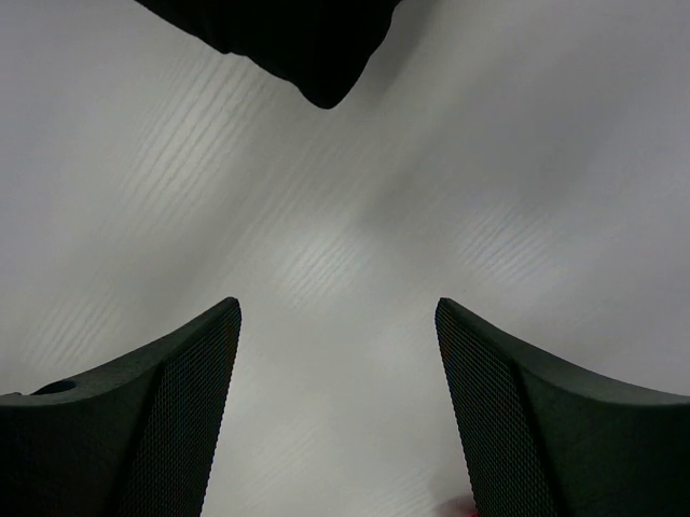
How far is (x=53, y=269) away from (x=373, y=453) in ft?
0.713

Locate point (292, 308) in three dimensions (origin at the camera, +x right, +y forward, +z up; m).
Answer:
(-0.029, 0.229, -0.026)

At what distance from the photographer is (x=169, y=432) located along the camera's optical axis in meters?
0.092

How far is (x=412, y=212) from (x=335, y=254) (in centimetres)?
4.4

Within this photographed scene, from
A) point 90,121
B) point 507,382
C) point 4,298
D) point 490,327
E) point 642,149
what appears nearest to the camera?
point 507,382

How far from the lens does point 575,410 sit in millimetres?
65

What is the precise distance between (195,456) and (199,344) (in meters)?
0.028

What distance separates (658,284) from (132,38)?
0.886 ft

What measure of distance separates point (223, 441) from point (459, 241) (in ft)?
0.643

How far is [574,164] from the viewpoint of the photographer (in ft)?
0.611

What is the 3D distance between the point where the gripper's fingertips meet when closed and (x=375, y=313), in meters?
0.079

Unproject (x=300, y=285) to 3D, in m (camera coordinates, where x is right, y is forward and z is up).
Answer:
(-0.024, 0.224, -0.013)

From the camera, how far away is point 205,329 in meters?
0.117

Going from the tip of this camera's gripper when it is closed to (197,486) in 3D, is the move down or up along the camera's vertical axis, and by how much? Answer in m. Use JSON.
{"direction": "down", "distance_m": 0.041}

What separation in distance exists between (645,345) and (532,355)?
0.543 feet

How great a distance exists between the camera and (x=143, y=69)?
19.0 centimetres

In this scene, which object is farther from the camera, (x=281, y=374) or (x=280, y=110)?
(x=281, y=374)

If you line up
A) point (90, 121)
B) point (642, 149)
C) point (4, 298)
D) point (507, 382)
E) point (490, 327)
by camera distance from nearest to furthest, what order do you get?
point (507, 382)
point (490, 327)
point (642, 149)
point (90, 121)
point (4, 298)

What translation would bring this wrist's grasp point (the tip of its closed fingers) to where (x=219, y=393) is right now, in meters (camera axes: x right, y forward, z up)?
(-0.035, -0.022, -0.022)

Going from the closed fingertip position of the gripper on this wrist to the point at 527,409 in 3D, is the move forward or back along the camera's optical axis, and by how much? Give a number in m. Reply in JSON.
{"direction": "back", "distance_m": 0.068}

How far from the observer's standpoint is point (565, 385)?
3.04 inches

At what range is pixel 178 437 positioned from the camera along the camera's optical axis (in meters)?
0.096

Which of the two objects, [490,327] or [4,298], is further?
[4,298]

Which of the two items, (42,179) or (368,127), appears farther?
(42,179)

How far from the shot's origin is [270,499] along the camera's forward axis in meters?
0.289

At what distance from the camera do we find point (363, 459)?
0.266 meters

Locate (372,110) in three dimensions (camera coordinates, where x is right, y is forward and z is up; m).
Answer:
(0.012, 0.187, 0.067)
